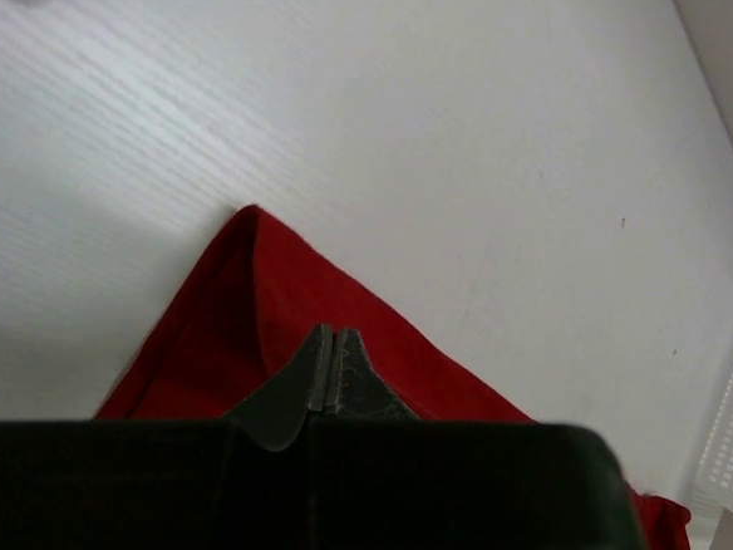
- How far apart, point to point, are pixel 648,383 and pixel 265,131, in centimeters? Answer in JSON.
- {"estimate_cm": 46.7}
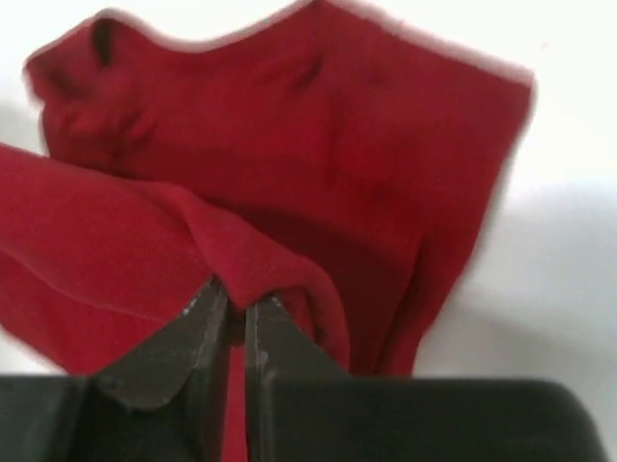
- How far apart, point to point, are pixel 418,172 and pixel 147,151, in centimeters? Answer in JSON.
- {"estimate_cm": 15.7}
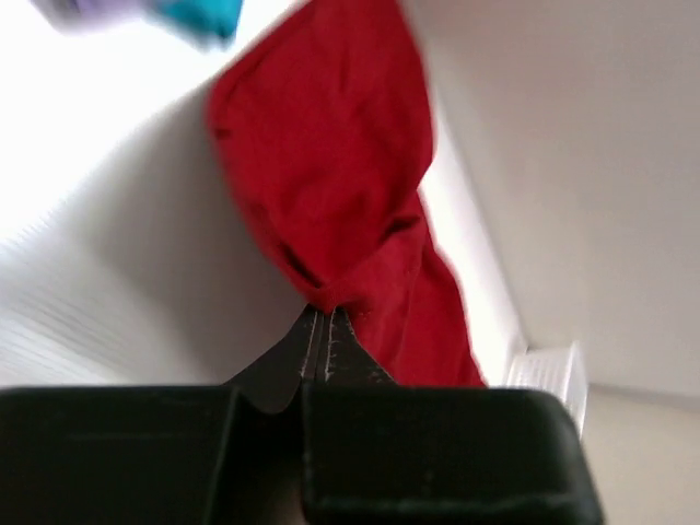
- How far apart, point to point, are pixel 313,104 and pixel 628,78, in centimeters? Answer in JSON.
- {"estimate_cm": 32.0}
